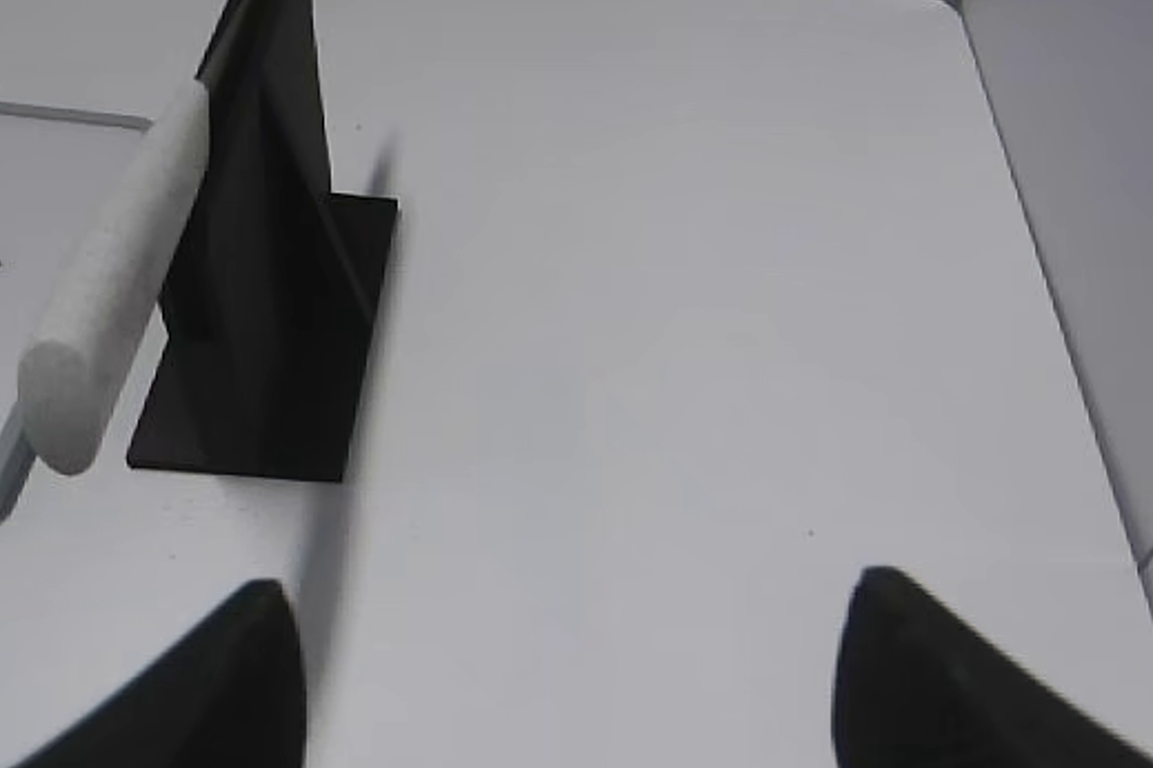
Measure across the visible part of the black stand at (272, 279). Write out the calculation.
Actual size ≈ 16.6 cm
Opposite edges: (236, 473), (315, 58)
Size in the image = √((315 − 236)² + (473 − 58)²) = 422 px
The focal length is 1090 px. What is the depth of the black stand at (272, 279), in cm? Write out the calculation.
Depth = focal length × actual size ÷ size in the image = 1090 × 16.6 ÷ 422 = 42.9 cm
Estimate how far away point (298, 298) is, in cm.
42.7
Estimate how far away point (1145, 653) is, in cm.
39.7
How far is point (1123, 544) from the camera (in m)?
0.425
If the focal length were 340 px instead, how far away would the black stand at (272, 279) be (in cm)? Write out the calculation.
Depth = focal length × actual size ÷ size in the image = 340 × 16.6 ÷ 422 = 13.4 cm
